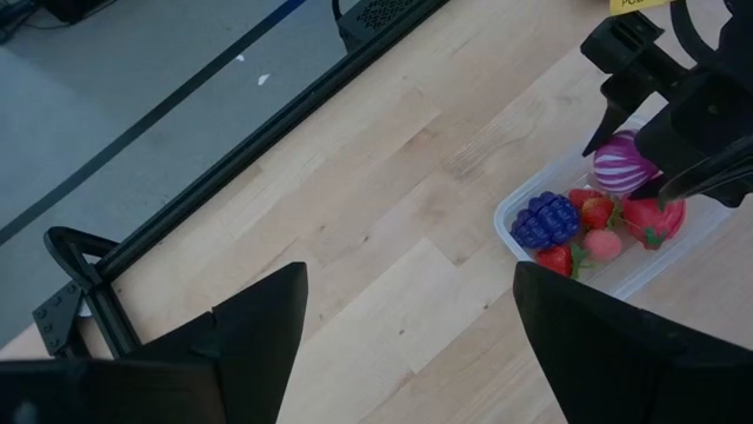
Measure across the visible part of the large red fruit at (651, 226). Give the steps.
Actual size ≈ 4.2 cm
Edge pixels: (650, 249), (654, 200)
Apparent size = √((654 - 650)² + (249 - 200)²) = 49 px
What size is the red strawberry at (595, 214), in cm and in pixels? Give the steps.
Actual size ≈ 2.8 cm
Edge pixels: (590, 226), (604, 198)
Apparent size = √((604 - 590)² + (226 - 198)²) = 31 px
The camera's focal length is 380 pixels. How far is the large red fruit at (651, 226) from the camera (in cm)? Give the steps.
Distance from the camera = focal length × actual size / apparent size = 380 × 4.2 / 49 = 32.6 cm
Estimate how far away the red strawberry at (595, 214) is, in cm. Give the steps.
Distance from the camera = focal length × actual size / apparent size = 380 × 2.8 / 31 = 34.3 cm
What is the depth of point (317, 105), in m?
0.46
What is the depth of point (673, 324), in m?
0.07
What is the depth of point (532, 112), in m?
0.42
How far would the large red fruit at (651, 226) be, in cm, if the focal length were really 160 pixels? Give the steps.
Distance from the camera = focal length × actual size / apparent size = 160 × 4.2 / 49 = 13.7 cm
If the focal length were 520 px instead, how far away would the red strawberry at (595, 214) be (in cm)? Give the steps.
Distance from the camera = focal length × actual size / apparent size = 520 × 2.8 / 31 = 47.0 cm
